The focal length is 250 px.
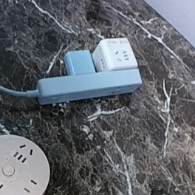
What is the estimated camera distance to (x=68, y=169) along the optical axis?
1.099 ft

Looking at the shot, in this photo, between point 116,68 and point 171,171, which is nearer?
point 171,171

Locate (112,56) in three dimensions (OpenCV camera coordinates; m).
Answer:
(0.025, -0.066, 0.410)

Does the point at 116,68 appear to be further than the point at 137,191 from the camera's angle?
Yes

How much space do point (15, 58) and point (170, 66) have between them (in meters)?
0.318

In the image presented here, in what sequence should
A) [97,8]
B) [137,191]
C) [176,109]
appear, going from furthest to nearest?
[97,8] → [176,109] → [137,191]

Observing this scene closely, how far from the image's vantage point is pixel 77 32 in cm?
52.4

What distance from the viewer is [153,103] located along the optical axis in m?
0.450

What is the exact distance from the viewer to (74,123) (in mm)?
383

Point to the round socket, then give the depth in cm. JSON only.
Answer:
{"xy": [8, 174], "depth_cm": 27.8}

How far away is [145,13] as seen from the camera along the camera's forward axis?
652 millimetres

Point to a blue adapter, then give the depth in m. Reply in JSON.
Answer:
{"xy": [78, 62], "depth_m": 0.391}

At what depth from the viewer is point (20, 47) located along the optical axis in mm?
454

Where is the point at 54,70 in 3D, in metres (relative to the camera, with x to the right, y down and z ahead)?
(-0.076, -0.047, 0.440)

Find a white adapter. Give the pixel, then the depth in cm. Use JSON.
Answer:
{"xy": [116, 53], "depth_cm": 41.5}

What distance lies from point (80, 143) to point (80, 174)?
0.049m

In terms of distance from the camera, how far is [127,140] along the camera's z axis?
0.390 m

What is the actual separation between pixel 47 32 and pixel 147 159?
1.037 feet

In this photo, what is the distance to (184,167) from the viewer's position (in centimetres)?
38.4

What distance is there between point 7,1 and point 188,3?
46.0cm
